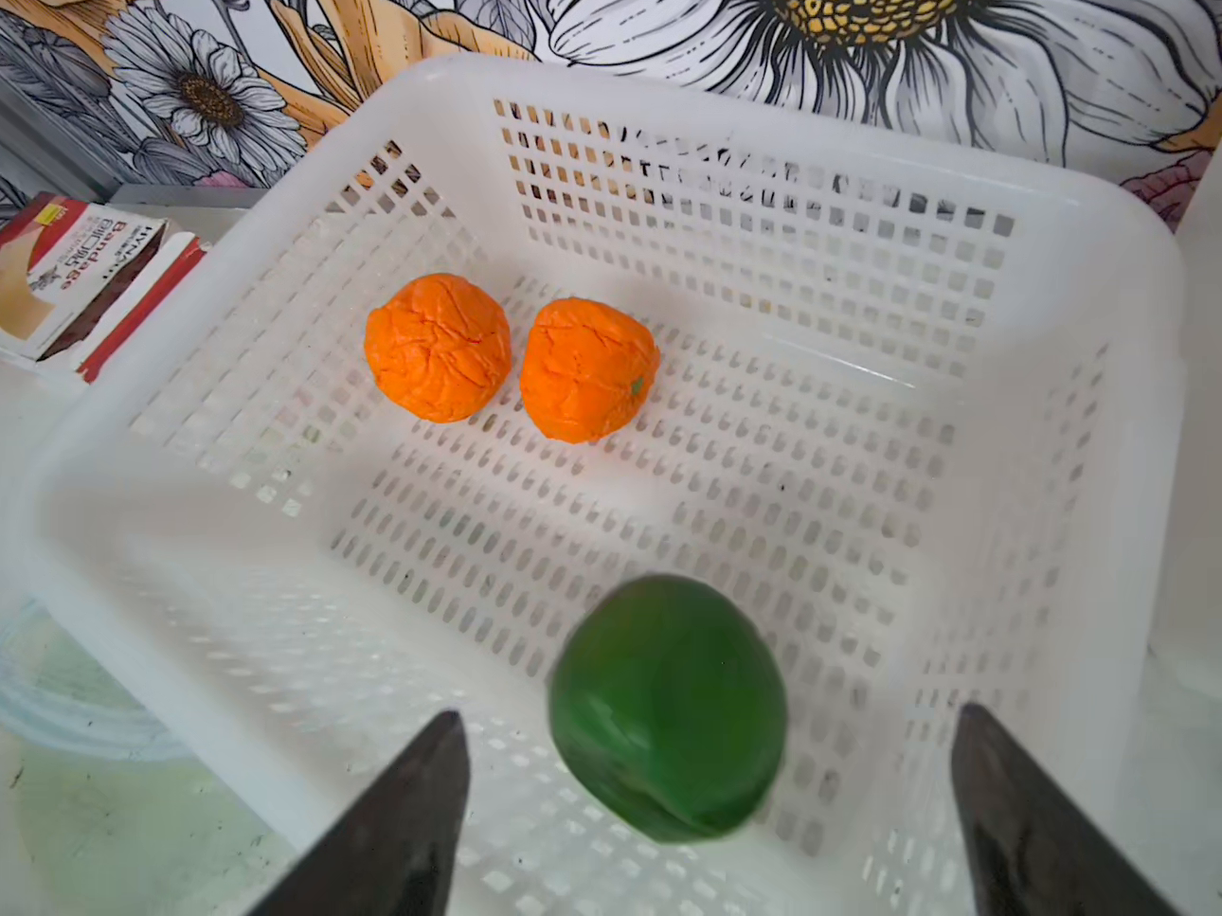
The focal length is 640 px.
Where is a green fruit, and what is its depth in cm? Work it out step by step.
Location: (668, 689)
Opposite edges: (582, 623), (764, 794)
Size in pixels = sqrt((764 - 582)^2 + (794 - 623)^2) = 250 px
True size ≈ 7.1 cm
Distance = focal length * true size / size in pixels = 640 * 7.1 / 250 = 18.2 cm
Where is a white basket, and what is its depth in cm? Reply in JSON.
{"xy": [895, 452], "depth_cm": 29.5}
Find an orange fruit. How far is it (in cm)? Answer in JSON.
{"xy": [440, 341], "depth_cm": 29.5}
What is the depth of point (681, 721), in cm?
17.8
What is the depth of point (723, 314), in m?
0.343
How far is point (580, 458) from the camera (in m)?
0.317
